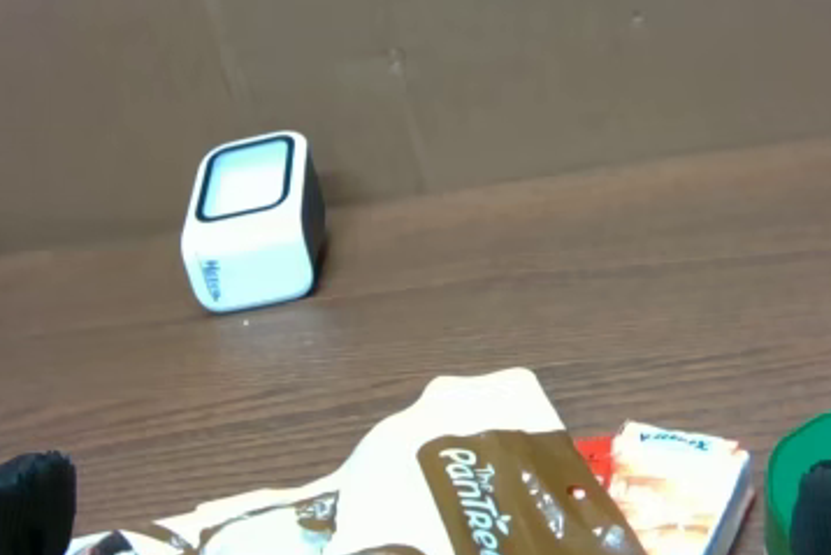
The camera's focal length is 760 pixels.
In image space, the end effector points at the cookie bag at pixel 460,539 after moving down.
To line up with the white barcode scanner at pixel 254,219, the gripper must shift left.
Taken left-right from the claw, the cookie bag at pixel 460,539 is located 7 mm to the right.
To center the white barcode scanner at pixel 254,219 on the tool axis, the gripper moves 128 mm to the left and 142 mm down.
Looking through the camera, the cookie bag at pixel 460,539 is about 243 mm away.
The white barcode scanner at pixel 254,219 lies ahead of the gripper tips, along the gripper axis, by 395 mm.
